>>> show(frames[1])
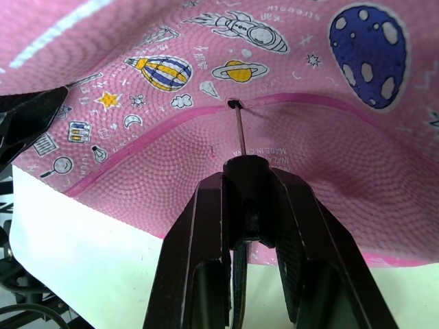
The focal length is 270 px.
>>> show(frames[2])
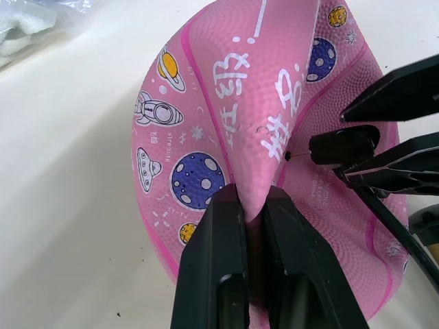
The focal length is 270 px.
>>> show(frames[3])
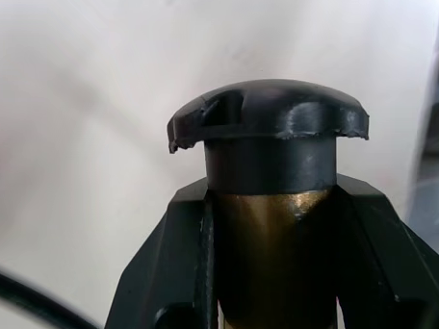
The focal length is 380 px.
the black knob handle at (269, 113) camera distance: 7 cm
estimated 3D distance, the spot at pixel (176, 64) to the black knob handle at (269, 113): 17 cm
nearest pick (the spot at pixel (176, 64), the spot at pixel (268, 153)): the spot at pixel (268, 153)
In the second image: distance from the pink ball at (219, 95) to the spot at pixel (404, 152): 8 cm
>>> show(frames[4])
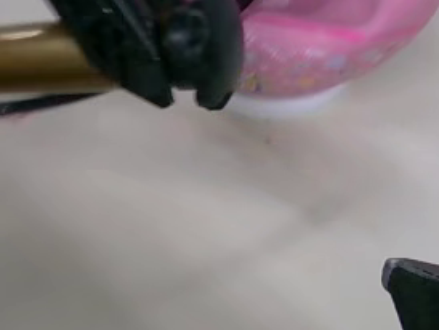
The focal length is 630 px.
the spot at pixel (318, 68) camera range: 32 cm
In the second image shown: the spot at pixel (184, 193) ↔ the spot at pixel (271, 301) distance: 7 cm
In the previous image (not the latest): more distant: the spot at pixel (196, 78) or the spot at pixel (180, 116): the spot at pixel (196, 78)
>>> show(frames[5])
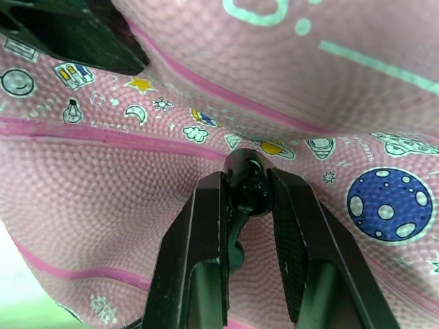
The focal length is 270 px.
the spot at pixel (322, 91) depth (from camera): 6 cm
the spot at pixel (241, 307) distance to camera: 10 cm
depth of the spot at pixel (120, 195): 9 cm
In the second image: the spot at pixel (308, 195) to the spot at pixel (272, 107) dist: 9 cm
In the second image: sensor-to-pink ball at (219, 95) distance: 8 cm
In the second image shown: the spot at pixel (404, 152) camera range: 10 cm
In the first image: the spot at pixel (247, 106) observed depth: 13 cm
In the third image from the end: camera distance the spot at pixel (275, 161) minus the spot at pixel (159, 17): -16 cm
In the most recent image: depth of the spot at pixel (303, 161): 11 cm
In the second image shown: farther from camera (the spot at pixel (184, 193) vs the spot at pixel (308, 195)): the spot at pixel (308, 195)
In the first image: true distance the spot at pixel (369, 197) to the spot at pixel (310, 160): 3 cm
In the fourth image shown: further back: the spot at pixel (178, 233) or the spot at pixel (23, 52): the spot at pixel (178, 233)
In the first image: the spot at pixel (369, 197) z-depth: 9 cm
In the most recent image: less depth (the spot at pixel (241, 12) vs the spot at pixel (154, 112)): the spot at pixel (241, 12)
